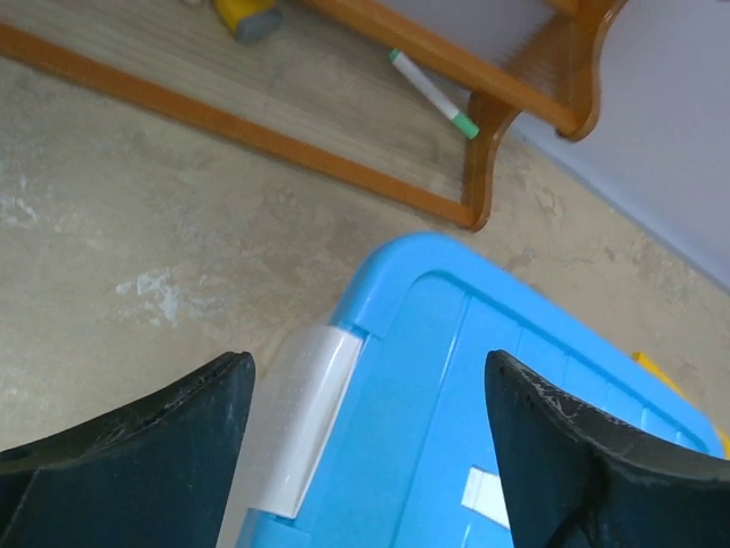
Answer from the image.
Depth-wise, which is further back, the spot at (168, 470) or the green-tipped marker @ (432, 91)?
green-tipped marker @ (432, 91)
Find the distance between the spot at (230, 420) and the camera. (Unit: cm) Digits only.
12.8
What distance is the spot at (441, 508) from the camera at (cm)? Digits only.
23.3
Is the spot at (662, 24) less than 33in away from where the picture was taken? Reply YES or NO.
YES
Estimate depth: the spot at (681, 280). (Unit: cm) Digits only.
71.8
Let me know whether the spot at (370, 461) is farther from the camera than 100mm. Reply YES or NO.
YES
